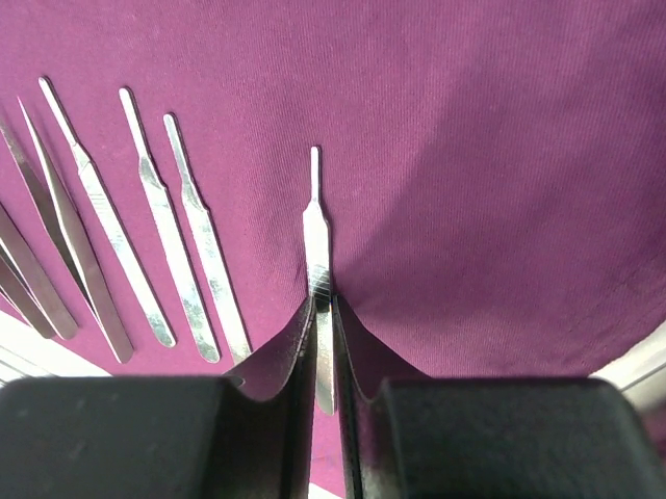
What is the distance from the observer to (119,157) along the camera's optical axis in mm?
150

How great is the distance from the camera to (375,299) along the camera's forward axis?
0.151 m

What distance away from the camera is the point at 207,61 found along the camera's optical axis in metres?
0.118

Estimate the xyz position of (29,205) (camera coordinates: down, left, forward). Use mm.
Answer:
(-19, 134, 179)

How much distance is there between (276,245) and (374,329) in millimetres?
50

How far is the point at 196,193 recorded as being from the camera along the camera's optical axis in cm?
15.0

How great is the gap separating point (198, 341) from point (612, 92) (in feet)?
0.613

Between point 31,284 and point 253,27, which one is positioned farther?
point 31,284

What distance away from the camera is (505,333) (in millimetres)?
134

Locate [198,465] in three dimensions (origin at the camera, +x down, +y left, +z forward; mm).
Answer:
(17, 10, 31)

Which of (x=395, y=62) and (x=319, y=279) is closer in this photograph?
(x=395, y=62)

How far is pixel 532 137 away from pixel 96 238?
0.177m

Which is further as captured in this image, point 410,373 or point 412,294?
point 412,294

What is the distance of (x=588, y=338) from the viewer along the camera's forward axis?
0.125 m

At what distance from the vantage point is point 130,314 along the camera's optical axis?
205 millimetres

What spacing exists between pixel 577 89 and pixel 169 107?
0.117 meters

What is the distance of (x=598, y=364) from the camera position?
129 millimetres

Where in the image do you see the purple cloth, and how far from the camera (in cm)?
[468, 155], 10.7 cm
